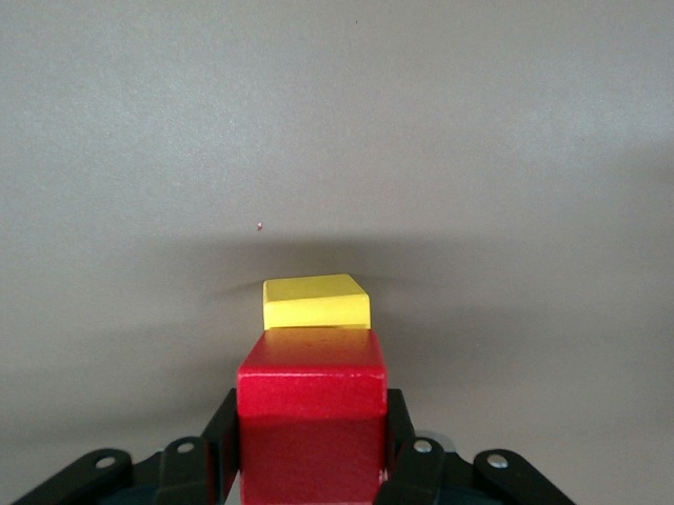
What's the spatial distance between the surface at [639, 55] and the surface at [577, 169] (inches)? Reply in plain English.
The real-world distance between the surface at [639, 55] and the surface at [577, 169] is approximately 3.1in.
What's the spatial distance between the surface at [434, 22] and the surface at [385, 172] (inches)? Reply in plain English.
The real-world distance between the surface at [434, 22] and the surface at [385, 172] is approximately 3.4in.
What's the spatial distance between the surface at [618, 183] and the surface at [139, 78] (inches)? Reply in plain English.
The real-world distance between the surface at [618, 183] and the surface at [139, 78] is approximately 11.5in.
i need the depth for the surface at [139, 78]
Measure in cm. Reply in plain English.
In camera coordinates, the surface at [139, 78] has a depth of 20.1cm.
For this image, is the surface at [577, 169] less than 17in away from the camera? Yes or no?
yes
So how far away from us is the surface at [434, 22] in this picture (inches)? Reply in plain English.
Along the camera's viewing axis, the surface at [434, 22] is 8.8in out.
